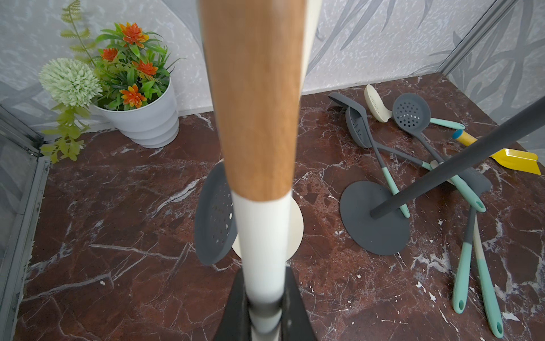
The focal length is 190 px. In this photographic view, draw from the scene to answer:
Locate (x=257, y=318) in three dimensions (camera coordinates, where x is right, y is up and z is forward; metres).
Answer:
(-0.005, -0.047, 0.064)

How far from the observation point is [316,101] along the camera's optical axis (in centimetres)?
52.8

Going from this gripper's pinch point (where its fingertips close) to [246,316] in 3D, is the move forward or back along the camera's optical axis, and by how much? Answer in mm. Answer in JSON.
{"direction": "back", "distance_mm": 31}

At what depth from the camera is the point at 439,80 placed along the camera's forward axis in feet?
2.126

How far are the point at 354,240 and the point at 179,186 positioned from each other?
34.2 cm

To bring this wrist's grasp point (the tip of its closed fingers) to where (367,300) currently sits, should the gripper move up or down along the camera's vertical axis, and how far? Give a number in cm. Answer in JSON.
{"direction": "down", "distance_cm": 14.9}

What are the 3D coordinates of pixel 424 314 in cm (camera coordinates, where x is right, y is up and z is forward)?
(24.8, -22.0, 30.9)

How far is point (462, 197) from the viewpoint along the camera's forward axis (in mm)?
428

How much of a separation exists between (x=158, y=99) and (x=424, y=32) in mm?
722

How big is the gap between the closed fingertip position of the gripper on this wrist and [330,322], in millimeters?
271

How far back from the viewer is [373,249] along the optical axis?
0.346 meters

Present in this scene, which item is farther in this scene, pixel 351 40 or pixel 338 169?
pixel 351 40

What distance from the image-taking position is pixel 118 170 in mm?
368

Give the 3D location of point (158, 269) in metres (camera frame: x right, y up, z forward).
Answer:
(-0.177, -0.146, 0.298)

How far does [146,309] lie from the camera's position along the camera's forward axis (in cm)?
27.3

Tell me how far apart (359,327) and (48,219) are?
52.4 cm

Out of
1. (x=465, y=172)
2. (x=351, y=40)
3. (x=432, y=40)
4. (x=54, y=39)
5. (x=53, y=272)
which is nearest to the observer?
(x=53, y=272)

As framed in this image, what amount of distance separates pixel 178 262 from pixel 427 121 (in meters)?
0.650

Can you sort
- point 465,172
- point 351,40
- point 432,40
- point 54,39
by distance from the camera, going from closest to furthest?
point 54,39, point 465,172, point 351,40, point 432,40

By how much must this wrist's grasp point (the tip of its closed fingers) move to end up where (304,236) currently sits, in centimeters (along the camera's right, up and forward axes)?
(5.9, -6.3, 25.3)

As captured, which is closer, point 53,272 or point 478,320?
point 53,272

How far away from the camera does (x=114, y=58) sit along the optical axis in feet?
0.883

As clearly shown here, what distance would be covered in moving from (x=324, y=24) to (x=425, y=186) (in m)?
0.383

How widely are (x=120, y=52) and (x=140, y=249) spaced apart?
0.278 meters

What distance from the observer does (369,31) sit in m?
0.491

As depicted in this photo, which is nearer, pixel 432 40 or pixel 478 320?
pixel 478 320

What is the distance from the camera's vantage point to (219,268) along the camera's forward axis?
1.012ft
